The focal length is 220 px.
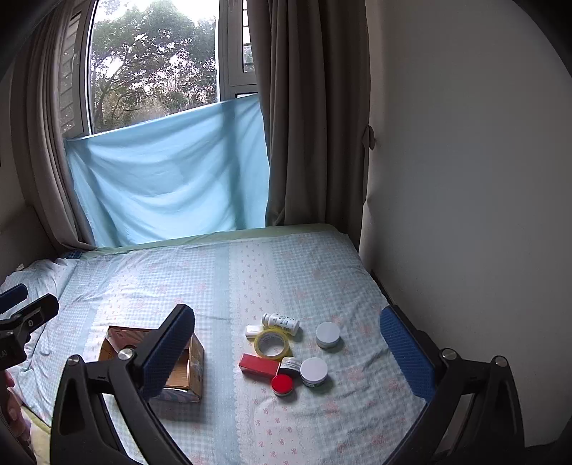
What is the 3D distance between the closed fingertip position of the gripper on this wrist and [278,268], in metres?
0.711

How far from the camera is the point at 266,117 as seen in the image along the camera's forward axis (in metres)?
0.828

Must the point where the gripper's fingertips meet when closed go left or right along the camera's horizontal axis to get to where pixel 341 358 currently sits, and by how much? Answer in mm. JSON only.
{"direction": "right", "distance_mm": 153}

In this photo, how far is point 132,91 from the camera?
733 millimetres

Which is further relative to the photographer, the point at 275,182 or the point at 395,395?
the point at 275,182

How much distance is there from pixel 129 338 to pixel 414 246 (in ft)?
3.363

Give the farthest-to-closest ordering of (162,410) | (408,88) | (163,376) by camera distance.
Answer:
(408,88) → (162,410) → (163,376)

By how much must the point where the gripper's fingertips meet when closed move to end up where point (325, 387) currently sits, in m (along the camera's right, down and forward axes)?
(0.099, 0.328, 0.339)

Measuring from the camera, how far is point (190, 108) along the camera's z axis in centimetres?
88.6

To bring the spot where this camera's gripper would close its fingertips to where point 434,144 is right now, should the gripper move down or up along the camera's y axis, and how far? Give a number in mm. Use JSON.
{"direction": "up", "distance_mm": 350}

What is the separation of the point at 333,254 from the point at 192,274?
57.7 cm

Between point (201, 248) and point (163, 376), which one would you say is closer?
point (163, 376)

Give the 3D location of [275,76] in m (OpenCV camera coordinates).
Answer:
(-0.043, -0.653, 0.667)

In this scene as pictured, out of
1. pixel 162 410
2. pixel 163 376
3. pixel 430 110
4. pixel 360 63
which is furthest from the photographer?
pixel 360 63

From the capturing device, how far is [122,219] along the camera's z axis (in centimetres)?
109.6

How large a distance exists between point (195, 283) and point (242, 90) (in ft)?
2.999

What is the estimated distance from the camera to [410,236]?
28.56 inches

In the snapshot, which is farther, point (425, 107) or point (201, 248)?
point (201, 248)

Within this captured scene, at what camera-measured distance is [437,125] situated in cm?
47.9

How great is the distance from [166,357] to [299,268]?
768 millimetres

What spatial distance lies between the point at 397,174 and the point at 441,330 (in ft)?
1.953

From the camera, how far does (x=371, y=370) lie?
493 mm

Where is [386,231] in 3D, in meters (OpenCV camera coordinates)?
(0.439, -0.057, 0.891)

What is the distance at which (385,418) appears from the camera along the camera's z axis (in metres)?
0.369

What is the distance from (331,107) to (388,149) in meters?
0.301

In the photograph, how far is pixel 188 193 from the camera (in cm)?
109.7

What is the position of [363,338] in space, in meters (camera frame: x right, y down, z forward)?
(0.229, 0.275, 0.578)
